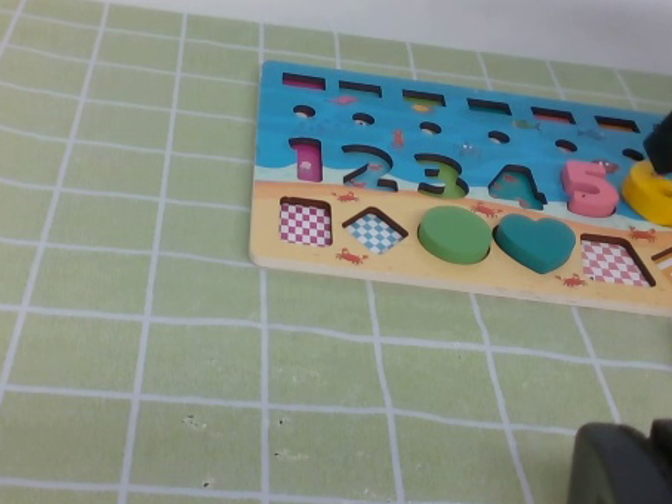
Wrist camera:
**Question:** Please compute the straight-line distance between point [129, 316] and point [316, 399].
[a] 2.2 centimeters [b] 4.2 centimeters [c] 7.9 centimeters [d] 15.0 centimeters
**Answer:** [c] 7.9 centimeters

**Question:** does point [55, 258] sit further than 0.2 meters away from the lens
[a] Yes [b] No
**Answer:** [a] Yes

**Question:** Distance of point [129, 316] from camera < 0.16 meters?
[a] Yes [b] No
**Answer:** [b] No

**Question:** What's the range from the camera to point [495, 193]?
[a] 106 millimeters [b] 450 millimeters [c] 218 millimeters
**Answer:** [b] 450 millimeters

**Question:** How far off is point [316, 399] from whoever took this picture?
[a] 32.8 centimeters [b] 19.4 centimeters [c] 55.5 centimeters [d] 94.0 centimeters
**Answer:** [a] 32.8 centimeters

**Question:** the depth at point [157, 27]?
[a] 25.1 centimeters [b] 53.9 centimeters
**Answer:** [b] 53.9 centimeters

